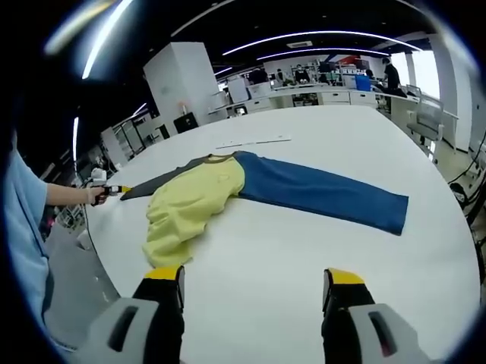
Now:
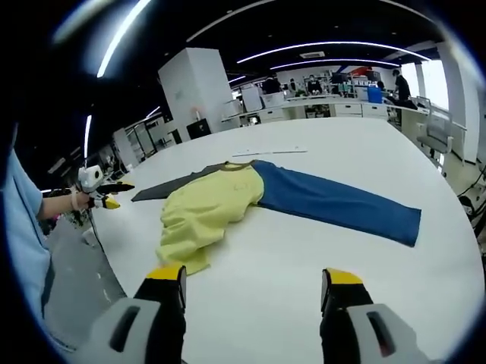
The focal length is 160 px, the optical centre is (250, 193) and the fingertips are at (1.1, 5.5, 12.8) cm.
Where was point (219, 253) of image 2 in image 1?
[201, 245]
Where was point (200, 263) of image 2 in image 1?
[183, 257]
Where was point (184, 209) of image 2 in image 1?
[168, 204]
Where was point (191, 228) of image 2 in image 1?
[174, 223]
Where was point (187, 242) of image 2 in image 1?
[170, 236]
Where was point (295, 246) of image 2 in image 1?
[276, 236]
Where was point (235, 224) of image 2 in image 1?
[216, 216]
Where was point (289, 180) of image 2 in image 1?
[270, 170]
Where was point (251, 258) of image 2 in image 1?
[232, 250]
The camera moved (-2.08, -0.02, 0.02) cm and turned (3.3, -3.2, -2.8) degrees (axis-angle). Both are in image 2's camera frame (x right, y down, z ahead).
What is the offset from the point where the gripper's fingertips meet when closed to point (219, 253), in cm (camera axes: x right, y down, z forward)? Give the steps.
Match in image 1: (201, 245)
Lens distortion: too large to triangulate
Depth ≈ 23.9 cm
Right of the camera ≈ -5.1 cm
Down from the camera ≈ 9.6 cm
From the fingertips = (right, down, depth) - fingertips = (-5.1, 9.6, 23.9) - (1.1, 5.5, 12.8) = (-6.2, 4.1, 11.1) cm
Would the fingertips close on that exact spot? no
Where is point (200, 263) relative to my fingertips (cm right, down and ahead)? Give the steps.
Match in image 1: (183, 257)
Lens distortion: too large to triangulate
Depth ≈ 22.2 cm
Right of the camera ≈ -7.8 cm
Down from the camera ≈ 10.9 cm
From the fingertips = (right, down, depth) - fingertips = (-7.8, 10.9, 22.2) - (1.1, 5.5, 12.8) = (-8.9, 5.4, 9.4) cm
Would the fingertips close on that exact spot? no
